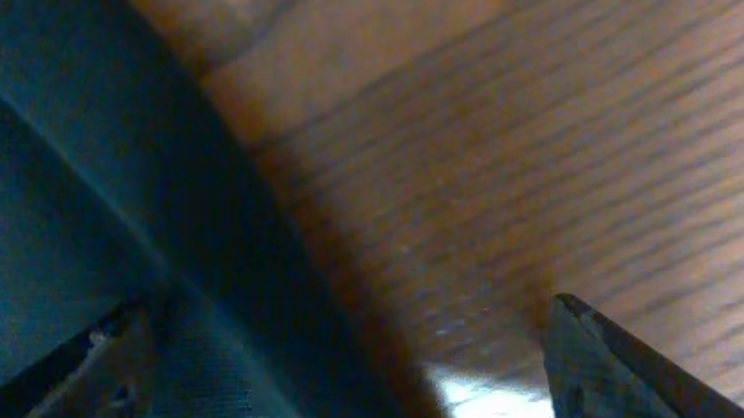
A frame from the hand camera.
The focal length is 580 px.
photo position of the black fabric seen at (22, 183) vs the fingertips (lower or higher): higher
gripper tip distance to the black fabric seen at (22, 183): 0.065 meters
